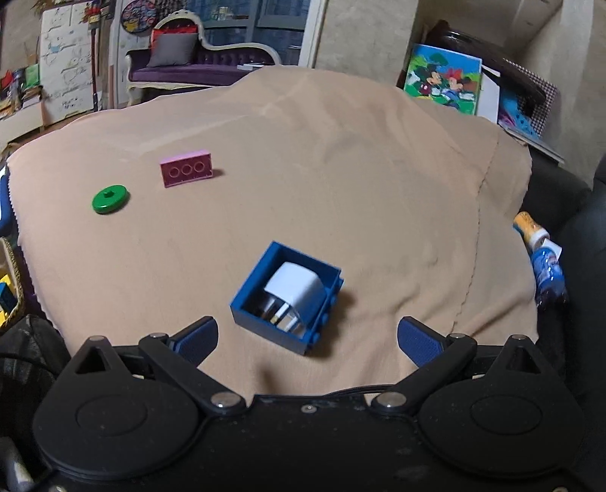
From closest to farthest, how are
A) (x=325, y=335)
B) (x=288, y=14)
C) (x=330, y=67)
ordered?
(x=325, y=335) → (x=330, y=67) → (x=288, y=14)

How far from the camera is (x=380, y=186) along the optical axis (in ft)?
1.23

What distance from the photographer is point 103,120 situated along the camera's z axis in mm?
561

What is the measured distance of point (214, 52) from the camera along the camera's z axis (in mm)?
1882

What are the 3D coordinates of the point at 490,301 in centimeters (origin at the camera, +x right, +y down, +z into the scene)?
(20.0, 5.8, 26.5)

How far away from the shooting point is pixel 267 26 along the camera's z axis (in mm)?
1719

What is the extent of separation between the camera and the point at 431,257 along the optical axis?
0.943 ft

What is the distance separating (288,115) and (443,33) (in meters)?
0.77

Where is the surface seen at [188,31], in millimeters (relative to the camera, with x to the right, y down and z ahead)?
(-1086, -1929, 1776)

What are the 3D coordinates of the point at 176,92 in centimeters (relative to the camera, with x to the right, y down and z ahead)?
(-74.5, -86.9, 126.3)

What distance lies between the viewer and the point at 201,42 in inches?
73.51

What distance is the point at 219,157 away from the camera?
372 mm

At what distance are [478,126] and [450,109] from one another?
3.96 inches

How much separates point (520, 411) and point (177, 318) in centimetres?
20.8

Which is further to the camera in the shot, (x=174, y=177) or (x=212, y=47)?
(x=212, y=47)

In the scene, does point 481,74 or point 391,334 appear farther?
point 481,74

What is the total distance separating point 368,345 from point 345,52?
1.02 m

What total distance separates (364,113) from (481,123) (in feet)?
1.08

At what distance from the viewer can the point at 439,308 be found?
24.3cm

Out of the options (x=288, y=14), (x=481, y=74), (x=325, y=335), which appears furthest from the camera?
(x=288, y=14)

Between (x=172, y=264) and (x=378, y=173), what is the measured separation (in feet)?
1.04

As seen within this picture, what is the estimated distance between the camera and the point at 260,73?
0.75 m

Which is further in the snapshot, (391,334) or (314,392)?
(391,334)
